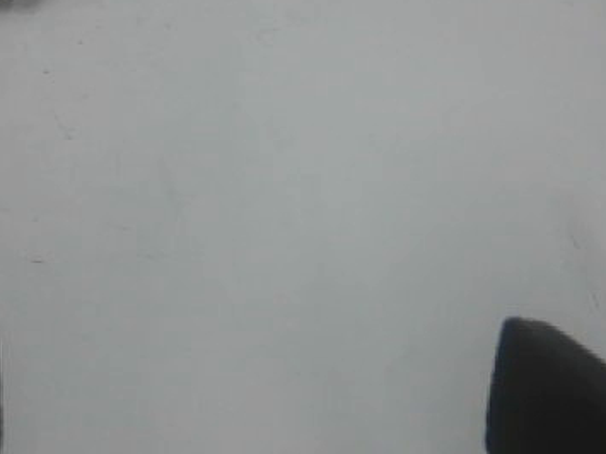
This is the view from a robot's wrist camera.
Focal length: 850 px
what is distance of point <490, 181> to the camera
43.7 cm
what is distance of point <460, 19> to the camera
51.5 cm
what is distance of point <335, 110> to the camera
46.4 cm
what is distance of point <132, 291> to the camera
38.8 cm
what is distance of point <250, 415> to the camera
35.5 cm
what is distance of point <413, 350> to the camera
37.7 cm
